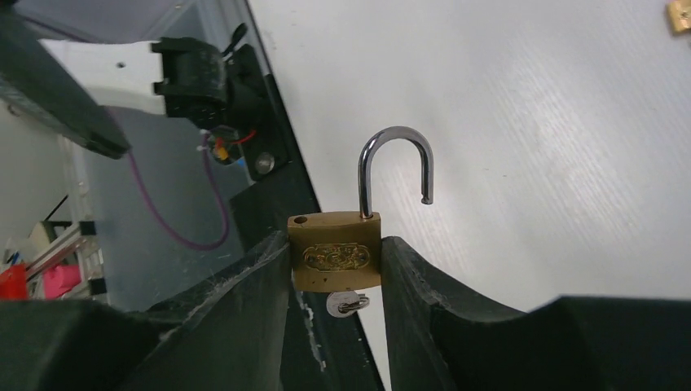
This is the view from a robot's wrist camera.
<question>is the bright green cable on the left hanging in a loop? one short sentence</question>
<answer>The cable hanging in a loop on the left is purple, not green.</answer>
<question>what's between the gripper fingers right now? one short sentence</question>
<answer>The gripper is holding a brass padlock with its shackle open.</answer>
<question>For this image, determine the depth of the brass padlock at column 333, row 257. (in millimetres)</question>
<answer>about 135 mm</answer>
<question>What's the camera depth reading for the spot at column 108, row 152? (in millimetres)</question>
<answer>about 96 mm</answer>
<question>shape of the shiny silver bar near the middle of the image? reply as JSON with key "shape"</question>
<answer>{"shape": "upside-down U"}</answer>
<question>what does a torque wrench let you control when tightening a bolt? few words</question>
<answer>the torque applied</answer>
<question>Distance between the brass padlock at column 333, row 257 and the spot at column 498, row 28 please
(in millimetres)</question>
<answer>about 329 mm</answer>
